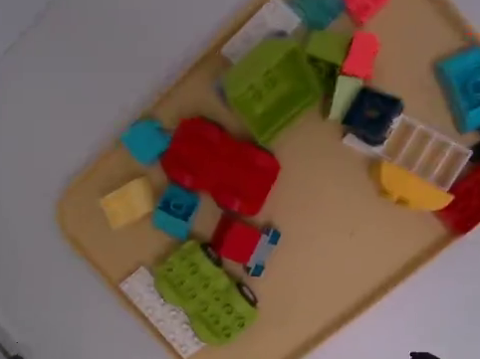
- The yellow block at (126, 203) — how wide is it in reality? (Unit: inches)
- Around 1.9 in, I'd say.
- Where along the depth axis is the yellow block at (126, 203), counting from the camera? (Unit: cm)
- The yellow block at (126, 203) sits about 35.2 cm away.
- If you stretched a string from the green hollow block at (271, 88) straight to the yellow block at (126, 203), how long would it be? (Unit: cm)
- The distance is about 16.0 cm.
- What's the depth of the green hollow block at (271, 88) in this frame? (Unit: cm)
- About 32.0 cm from the camera.
